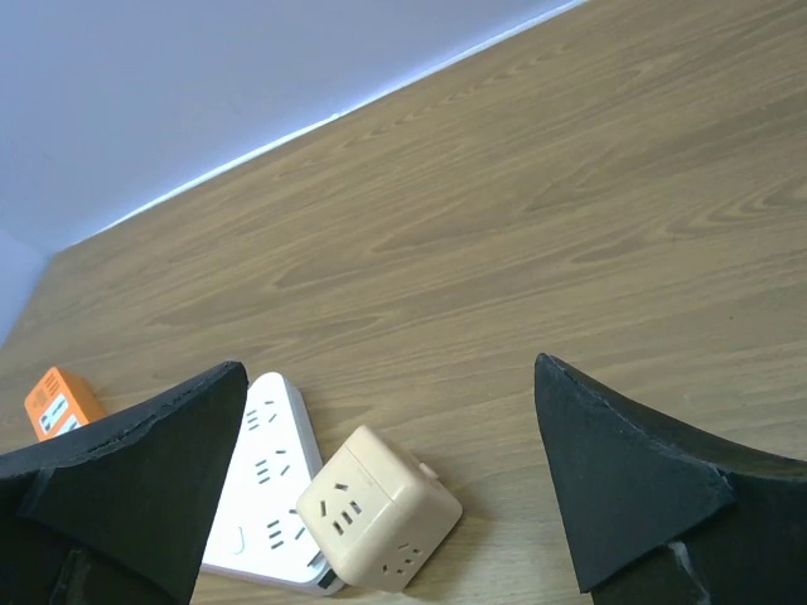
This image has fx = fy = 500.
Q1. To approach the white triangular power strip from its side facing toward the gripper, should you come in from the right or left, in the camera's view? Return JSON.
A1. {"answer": "right"}

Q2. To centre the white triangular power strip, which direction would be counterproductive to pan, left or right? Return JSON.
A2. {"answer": "right"}

